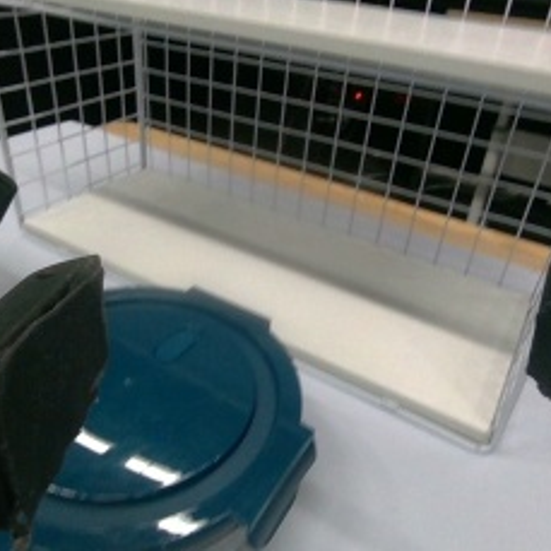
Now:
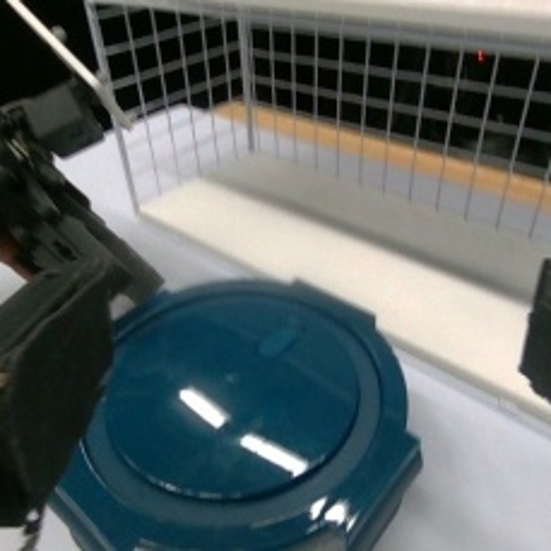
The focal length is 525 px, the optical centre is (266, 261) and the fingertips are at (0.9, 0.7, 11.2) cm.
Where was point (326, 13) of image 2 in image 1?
[221, 32]
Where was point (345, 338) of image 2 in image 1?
[241, 341]
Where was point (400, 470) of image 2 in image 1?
[296, 459]
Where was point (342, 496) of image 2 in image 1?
[241, 489]
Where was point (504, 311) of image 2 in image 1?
[385, 319]
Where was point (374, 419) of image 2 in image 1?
[270, 416]
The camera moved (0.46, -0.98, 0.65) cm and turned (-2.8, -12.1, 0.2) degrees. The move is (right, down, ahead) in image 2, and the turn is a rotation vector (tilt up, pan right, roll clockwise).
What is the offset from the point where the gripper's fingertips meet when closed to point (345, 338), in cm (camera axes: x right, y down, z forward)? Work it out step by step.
Same point in image 1: (241, 341)
Lens distortion: small
With the camera's turn undone = (241, 341) rotated by (2.8, 12.1, -0.2) degrees = (353, 316)
Shift in y = 316 − 338 = -22 px
Pixels from centre = 316 − 261 = 55 px
Depth = (focal length × move down − pixels from centre × move ahead) ÷ shift = (525 × (-0.98) − 55 × 0.65) ÷ (-22) = (-514.5 − 35.75) ÷ (-22) = -550.25 ÷ (-22) = 25.0 cm
Right of the camera = (x − centre x) × depth ÷ focal length = (345 − 266) × 25.0 ÷ 525 = 3.8 cm
Down from the camera = (y − centre y) × depth ÷ focal length = (338 − 261) × 25.0 ÷ 525 = 3.7 cm
From the fingertips = (right, down, depth) − fingertips = (3.8, 3.7, 25.0) − (0.9, 0.7, 11.2) = (2.9, 3.0, 13.8) cm
Is that point where the fingertips would close? no
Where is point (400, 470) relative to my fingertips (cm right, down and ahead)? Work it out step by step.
Same point in image 1: (296, 459)
Lens distortion: small
With the camera's turn undone = (296, 459) rotated by (2.8, 12.1, -0.2) degrees = (409, 436)
Shift in y = 436 − 470 = -34 px
Pixels from centre = 436 − 261 = 175 px
Depth = (focal length × move down − pixels from centre × move ahead) ÷ shift = (525 × (-0.98) − 175 × 0.65) ÷ (-34) = (-514.5 − 113.75) ÷ (-34) = -628.25 ÷ (-34) = 18.5 cm
Right of the camera = (x − centre x) × depth ÷ focal length = (400 − 266) × 18.5 ÷ 525 = 4.7 cm
Down from the camera = (y − centre y) × depth ÷ focal length = (470 − 261) × 18.5 ÷ 525 = 7.4 cm
From the fingertips = (right, down, depth) − fingertips = (4.7, 7.4, 18.5) − (0.9, 0.7, 11.2) = (3.8, 6.7, 7.3) cm
Is that point where the fingertips would close? no
